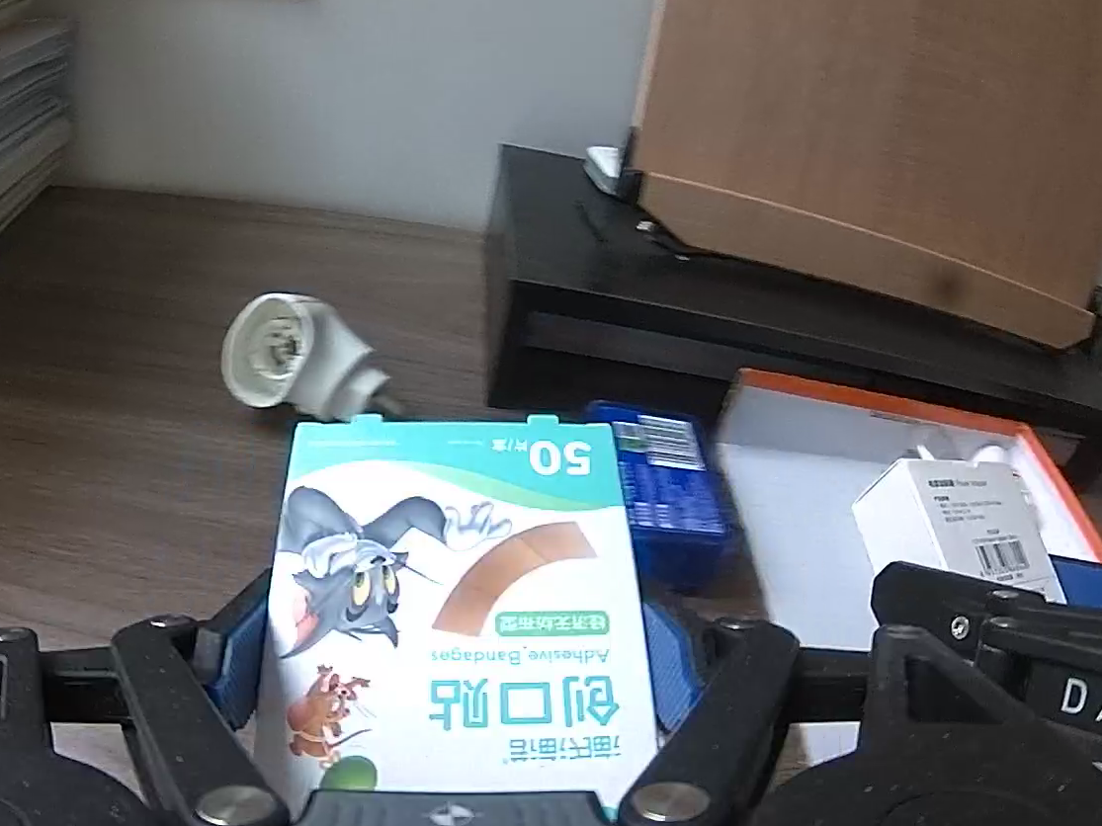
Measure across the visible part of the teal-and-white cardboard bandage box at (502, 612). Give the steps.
Physical size: about 6.5 cm
Edge pixels: (269, 616), (639, 610)
Size in the image = sqrt((639 - 269)^2 + (616 - 610)^2) = 370 px
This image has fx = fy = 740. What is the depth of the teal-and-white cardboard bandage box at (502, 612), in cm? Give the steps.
Distance = focal length * physical size / size in the image = 740 * 6.5 / 370 = 13.0 cm
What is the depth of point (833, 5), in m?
0.329
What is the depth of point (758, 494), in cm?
35.9
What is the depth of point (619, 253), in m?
0.376
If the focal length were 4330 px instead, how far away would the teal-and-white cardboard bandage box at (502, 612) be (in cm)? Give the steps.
Distance = focal length * physical size / size in the image = 4330 * 6.5 / 370 = 76.1 cm
